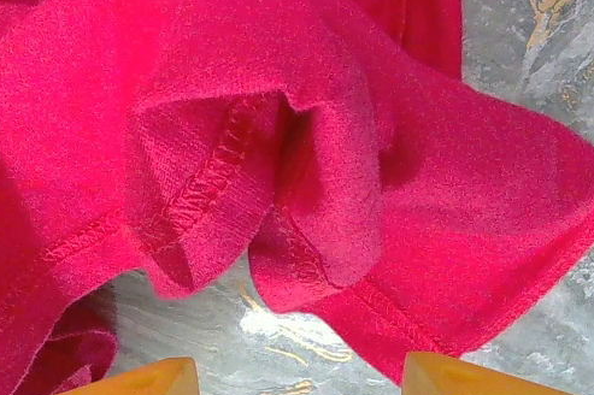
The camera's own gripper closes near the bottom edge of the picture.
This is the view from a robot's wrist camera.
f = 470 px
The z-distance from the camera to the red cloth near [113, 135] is 0.119m.
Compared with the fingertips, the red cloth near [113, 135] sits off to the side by 0.047m to the left.
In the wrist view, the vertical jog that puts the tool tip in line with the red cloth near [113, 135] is 0.036m up.
